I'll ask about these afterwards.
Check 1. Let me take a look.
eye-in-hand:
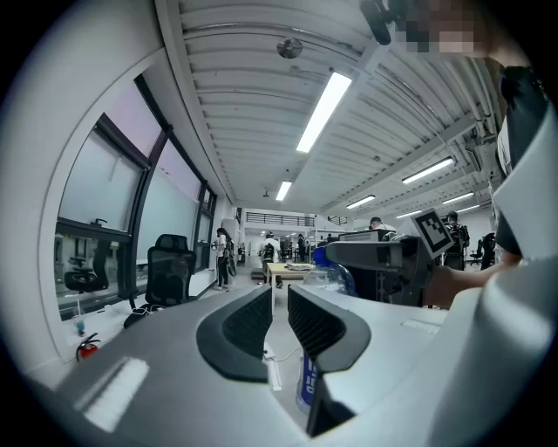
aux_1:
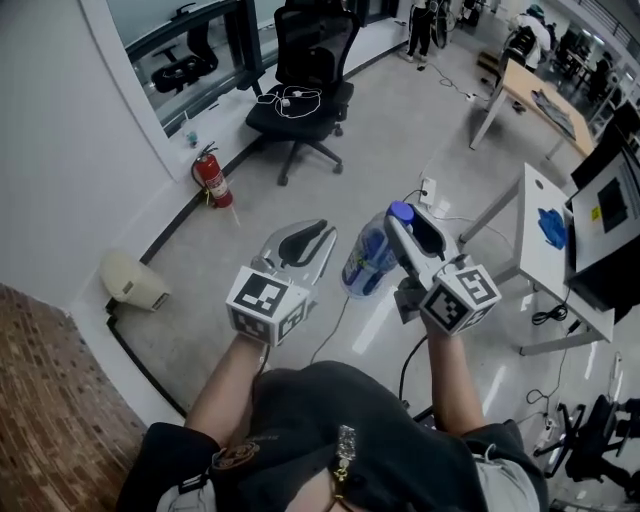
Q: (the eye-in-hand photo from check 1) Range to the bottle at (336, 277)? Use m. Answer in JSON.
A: {"answer_m": 0.15}
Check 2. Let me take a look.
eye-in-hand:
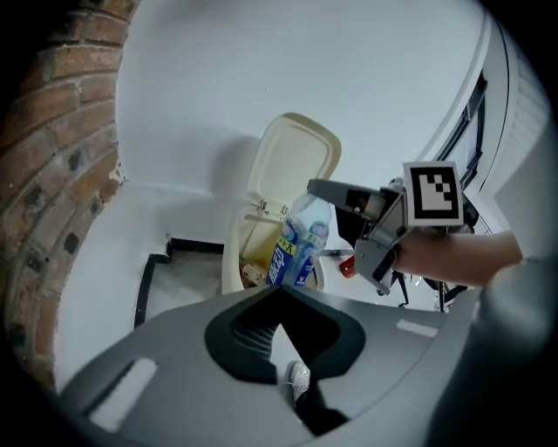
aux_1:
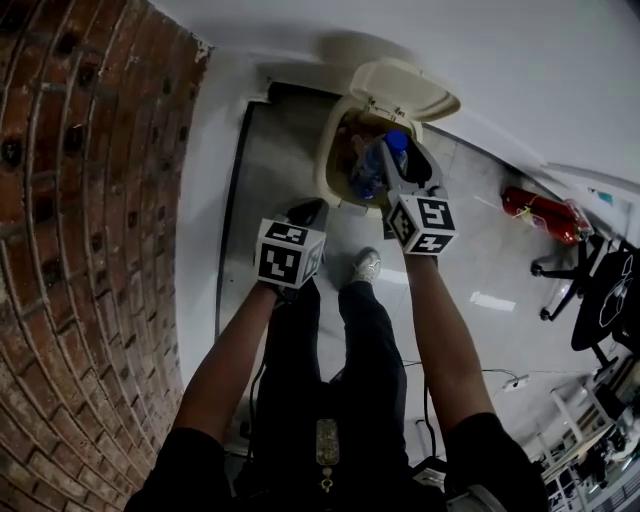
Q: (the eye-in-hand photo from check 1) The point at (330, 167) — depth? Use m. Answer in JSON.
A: {"answer_m": 2.77}
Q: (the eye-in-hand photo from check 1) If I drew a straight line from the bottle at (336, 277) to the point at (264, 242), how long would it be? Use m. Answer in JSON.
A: {"answer_m": 3.32}
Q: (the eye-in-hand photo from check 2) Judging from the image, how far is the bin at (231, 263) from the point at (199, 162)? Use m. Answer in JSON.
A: {"answer_m": 0.29}
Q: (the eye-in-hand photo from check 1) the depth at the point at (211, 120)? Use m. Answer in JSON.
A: {"answer_m": 1.63}
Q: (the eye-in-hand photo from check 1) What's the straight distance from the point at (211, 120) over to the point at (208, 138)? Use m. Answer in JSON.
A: {"answer_m": 0.39}
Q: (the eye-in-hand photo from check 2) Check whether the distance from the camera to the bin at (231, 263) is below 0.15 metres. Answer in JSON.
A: {"answer": false}
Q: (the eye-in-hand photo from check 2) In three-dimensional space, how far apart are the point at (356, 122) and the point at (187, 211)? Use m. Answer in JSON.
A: {"answer_m": 0.61}
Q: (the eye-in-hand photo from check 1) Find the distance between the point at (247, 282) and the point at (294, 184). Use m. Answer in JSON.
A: {"answer_m": 3.05}
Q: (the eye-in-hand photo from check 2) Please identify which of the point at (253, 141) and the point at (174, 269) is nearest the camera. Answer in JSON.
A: {"answer": "point at (253, 141)"}
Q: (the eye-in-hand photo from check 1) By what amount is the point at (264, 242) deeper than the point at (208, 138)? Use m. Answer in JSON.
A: {"answer_m": 1.45}
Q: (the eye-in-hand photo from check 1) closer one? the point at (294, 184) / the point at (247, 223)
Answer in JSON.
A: {"answer": "point at (294, 184)"}
